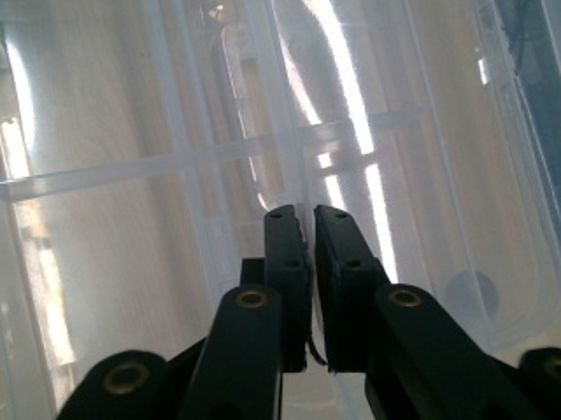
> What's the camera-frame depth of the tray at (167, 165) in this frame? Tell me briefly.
About 10.5 inches from the camera.
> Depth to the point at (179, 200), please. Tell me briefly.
Depth: 10.5 inches.
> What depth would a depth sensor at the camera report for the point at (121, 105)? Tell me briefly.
10.4 inches or so.
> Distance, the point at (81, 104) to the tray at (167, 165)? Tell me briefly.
Just about 2.9 inches.
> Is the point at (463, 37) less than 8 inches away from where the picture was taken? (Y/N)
N.
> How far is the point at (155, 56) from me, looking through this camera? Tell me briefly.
Somewhere near 10.4 inches.
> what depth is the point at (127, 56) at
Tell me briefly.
About 10.4 inches from the camera.
